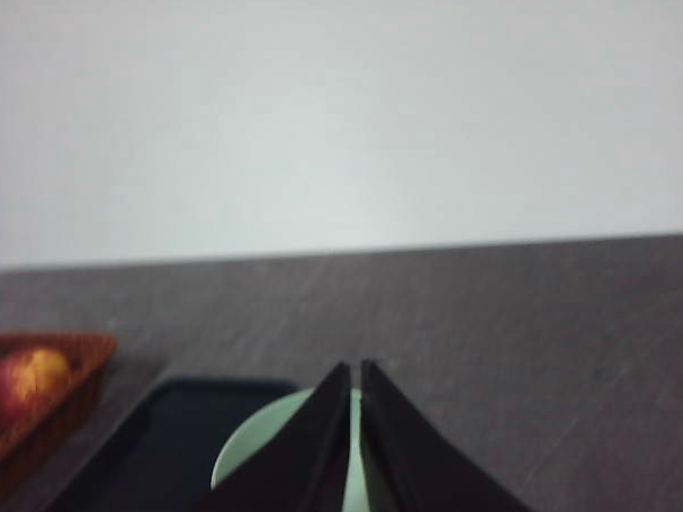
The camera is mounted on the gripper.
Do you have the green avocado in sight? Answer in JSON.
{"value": false}
The tray at [170, 438] and point [487, 208]: which one is nearer to the camera? Answer in JSON.
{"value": "tray at [170, 438]"}
